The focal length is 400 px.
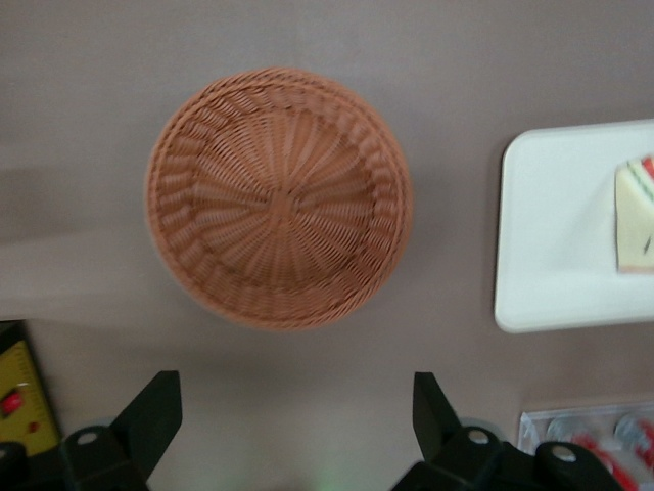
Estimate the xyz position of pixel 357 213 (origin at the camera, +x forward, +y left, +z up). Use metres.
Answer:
(0.482, -0.033, 0.046)

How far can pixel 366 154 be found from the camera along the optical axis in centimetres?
44.9

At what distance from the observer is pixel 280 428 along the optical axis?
59.9 centimetres

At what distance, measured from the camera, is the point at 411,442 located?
615mm

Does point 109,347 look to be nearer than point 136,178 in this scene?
No

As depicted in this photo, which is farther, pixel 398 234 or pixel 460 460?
pixel 398 234

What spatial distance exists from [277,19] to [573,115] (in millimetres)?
358

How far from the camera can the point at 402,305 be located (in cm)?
53.8

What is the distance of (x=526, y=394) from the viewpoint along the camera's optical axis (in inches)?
23.29

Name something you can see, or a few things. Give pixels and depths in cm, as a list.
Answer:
- basket (279, 197): 47.4 cm
- tray (551, 256): 51.9 cm
- sandwich (636, 215): 50.4 cm

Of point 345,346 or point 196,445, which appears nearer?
point 345,346

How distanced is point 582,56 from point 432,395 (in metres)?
0.486

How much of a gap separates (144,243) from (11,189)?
0.536ft

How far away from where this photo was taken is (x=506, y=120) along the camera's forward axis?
1.524ft

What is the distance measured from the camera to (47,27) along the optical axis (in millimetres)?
420

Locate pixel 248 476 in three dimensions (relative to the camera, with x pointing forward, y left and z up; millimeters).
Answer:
(628, 129, -359)

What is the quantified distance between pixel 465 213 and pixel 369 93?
18.9cm

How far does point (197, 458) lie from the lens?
2.013ft
